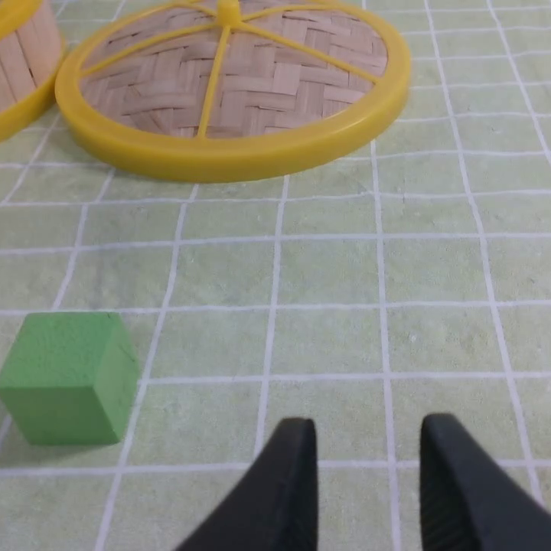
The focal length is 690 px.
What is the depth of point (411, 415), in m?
0.265
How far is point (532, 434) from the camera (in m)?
0.258
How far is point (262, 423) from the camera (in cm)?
26.5
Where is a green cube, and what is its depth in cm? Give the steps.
Location: (63, 376)
Edge pixels: (67, 312), (67, 445)
Size in pixels = 445 - 312 = 133 px
Real size ≈ 4.9 cm
Distance = focal length × real size / size in pixels = 690 × 4.9 / 133 = 25.4 cm
